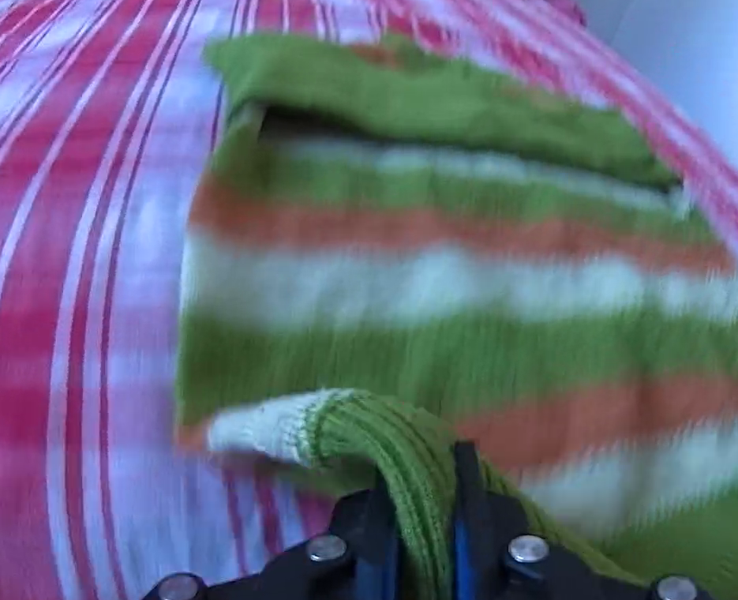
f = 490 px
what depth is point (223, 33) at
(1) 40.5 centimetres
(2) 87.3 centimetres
1
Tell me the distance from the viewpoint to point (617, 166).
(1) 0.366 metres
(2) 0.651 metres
1
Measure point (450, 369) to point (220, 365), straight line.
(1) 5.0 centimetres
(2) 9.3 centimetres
2
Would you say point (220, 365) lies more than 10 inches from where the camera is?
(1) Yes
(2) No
2
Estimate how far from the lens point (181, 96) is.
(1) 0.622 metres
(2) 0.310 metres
2
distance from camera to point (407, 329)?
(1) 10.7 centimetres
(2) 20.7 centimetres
2
